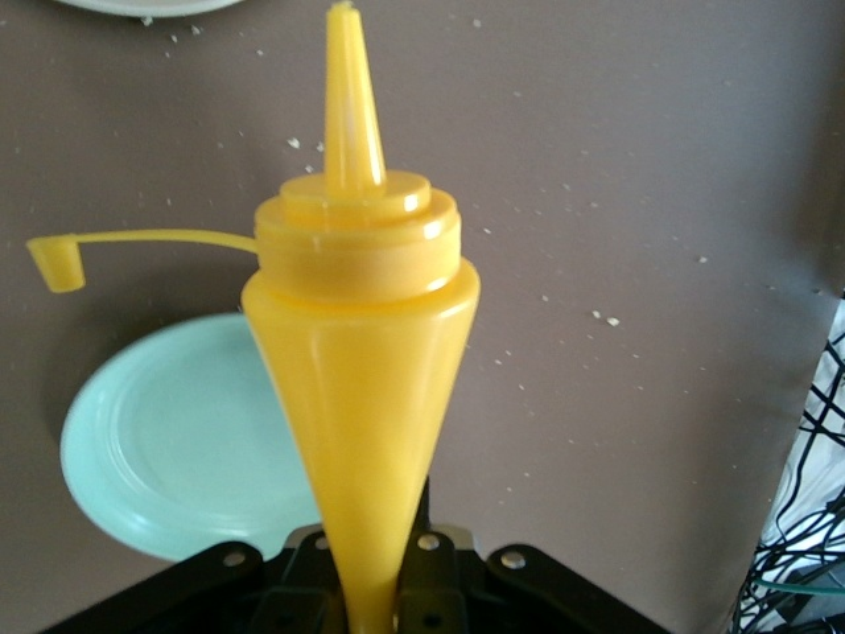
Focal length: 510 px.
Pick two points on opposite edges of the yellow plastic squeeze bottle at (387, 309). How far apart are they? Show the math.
Physical size ≈ 4.6 cm
Opposite edges: (260, 352), (478, 279)
Size in pixels = √((478 - 260)² + (352 - 279)²) = 230 px
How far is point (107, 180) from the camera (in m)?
0.241
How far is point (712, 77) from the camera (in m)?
0.301
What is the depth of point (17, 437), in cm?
29.1
